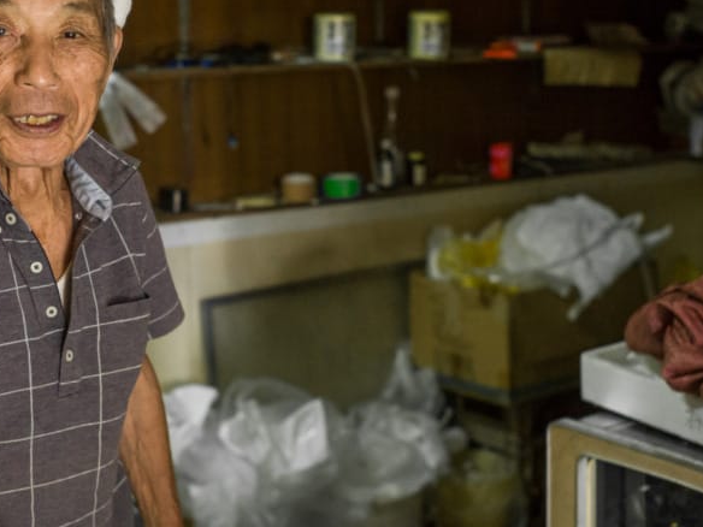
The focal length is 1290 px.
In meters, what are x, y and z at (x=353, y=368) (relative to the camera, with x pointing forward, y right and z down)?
(4.34, 0.01, 0.35)

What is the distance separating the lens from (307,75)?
4243mm

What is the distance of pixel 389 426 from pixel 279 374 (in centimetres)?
44

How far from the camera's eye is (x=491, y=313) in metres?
3.94

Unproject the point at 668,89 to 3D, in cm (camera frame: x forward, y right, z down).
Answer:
(516, 126, -69)

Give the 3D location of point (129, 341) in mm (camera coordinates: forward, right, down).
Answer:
(1658, -288, 101)

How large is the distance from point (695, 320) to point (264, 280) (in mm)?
2151

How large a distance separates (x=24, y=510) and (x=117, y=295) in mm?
295

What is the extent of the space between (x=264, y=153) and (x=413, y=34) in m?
0.64

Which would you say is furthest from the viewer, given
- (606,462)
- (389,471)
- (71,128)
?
(389,471)

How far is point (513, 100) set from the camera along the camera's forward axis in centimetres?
486

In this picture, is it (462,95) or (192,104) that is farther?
(462,95)

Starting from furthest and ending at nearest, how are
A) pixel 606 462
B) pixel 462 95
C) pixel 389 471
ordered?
pixel 462 95, pixel 389 471, pixel 606 462

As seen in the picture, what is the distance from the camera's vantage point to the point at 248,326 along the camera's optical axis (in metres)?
4.03

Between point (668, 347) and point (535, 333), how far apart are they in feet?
6.23

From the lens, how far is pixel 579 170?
4795 millimetres

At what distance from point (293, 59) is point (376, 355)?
1063 millimetres

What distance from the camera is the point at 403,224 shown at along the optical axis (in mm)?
4372

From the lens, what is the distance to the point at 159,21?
386 centimetres

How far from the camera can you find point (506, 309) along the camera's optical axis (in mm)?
3880

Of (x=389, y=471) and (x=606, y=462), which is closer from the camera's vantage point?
(x=606, y=462)

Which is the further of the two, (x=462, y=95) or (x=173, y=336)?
(x=462, y=95)

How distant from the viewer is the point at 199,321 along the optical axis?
12.7 feet
